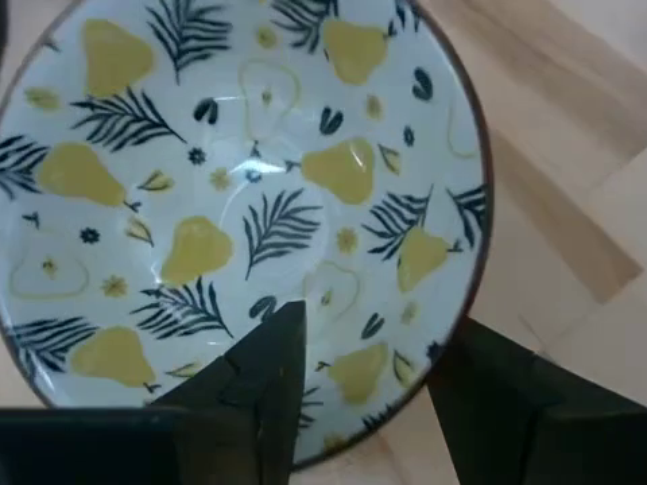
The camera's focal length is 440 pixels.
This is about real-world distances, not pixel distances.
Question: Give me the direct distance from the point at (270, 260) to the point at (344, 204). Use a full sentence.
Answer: The point at (270, 260) and the point at (344, 204) are 2.9 centimetres apart.

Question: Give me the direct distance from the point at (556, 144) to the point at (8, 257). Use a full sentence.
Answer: The point at (556, 144) and the point at (8, 257) are 16.0 centimetres apart.

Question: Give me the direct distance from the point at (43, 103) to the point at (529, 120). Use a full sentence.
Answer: The point at (43, 103) and the point at (529, 120) are 14.3 centimetres apart.

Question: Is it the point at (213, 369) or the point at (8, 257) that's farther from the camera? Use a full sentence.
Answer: In terms of distance to the camera, between the point at (213, 369) and the point at (8, 257) the larger belongs to the point at (8, 257).

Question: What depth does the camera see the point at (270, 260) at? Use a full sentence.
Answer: From where the picture was taken, the point at (270, 260) is about 13.3 centimetres away.

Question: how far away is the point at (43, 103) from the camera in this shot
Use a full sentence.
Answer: The depth of the point at (43, 103) is 11.8 centimetres.

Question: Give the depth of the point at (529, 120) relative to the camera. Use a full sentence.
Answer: The z-distance from the camera to the point at (529, 120) is 13.8 centimetres.

